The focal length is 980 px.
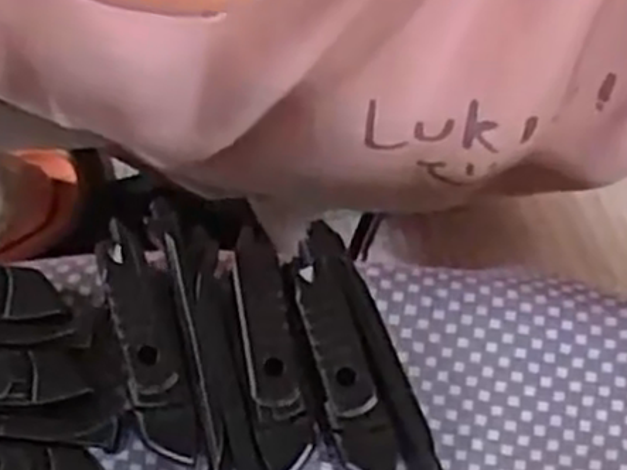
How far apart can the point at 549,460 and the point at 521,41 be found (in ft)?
0.365

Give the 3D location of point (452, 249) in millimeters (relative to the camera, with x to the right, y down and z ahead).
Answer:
(56, 6, 405)

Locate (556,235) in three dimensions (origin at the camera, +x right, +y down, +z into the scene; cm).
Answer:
(9.2, 0.1, 38.5)

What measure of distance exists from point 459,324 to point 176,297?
8.1 centimetres

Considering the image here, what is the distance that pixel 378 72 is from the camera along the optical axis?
28.6 cm

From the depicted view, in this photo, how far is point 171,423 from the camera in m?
0.245

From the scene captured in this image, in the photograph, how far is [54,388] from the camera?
24.6 cm

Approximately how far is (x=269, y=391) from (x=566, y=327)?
8.9cm

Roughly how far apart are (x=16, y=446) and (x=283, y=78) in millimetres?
139

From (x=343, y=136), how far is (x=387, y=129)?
19 millimetres

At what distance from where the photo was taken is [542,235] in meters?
0.385

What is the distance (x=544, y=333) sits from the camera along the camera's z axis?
281 mm

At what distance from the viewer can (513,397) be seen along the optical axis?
27.4 centimetres

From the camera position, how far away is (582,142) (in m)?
0.314

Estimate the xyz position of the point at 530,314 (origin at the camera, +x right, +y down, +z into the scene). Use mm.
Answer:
(61, 23, 282)

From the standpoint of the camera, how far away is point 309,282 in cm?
26.0

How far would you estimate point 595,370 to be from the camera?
10.92 inches
